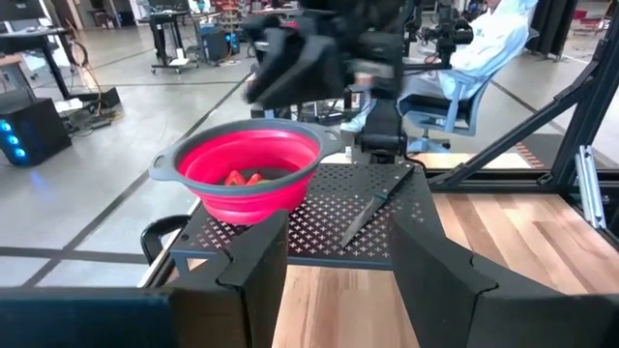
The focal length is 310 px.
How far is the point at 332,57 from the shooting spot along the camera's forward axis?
10.43 inches

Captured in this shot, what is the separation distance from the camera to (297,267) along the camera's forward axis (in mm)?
511

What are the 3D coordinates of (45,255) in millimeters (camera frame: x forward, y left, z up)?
(1774, 1520, -453)

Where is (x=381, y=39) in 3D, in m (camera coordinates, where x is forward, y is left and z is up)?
(0.256, -0.057, 0.113)

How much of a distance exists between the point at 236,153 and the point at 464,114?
6.375 ft

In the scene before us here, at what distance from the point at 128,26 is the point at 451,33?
7.445 metres

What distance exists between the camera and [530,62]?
4884mm

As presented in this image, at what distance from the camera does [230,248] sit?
7.8 cm

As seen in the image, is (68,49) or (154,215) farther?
(68,49)

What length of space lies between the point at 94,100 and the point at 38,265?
2828mm

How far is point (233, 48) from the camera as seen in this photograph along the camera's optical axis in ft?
18.991

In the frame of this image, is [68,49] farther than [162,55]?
No

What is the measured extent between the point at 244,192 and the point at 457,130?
6.722 feet

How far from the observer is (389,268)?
0.333 metres

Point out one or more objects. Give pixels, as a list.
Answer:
- bowl [246, 176]

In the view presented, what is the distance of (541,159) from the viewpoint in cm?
247.7

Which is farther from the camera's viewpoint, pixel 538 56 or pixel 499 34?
pixel 538 56

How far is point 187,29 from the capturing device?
5.724 metres
